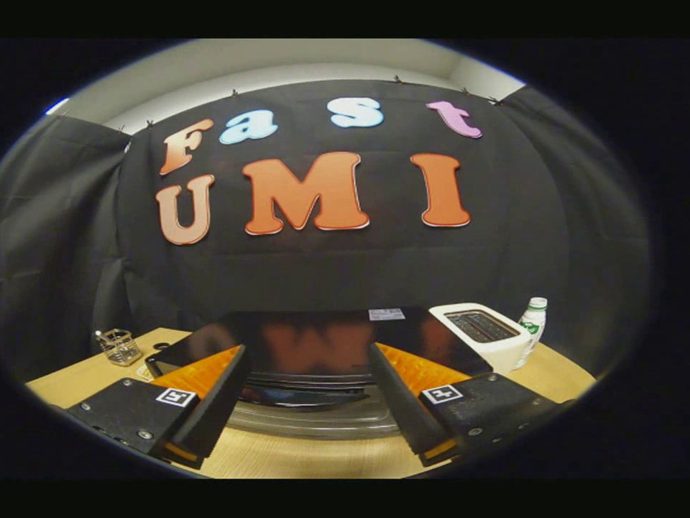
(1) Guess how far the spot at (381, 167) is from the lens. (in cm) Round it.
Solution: 67 centimeters
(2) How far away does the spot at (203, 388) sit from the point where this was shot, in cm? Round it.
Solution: 8 centimeters
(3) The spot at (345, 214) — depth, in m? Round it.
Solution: 0.68 meters
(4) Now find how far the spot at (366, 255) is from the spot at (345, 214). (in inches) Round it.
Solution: 6 inches
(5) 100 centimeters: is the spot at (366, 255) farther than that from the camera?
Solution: nope
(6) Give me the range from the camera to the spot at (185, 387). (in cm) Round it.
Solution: 8 centimeters
